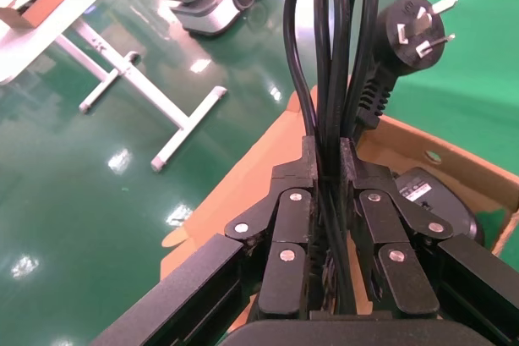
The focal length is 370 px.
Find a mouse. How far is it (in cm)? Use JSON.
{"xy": [442, 203], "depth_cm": 30.8}
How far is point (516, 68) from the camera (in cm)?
39.4
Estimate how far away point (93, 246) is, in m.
1.53
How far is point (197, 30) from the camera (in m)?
2.10
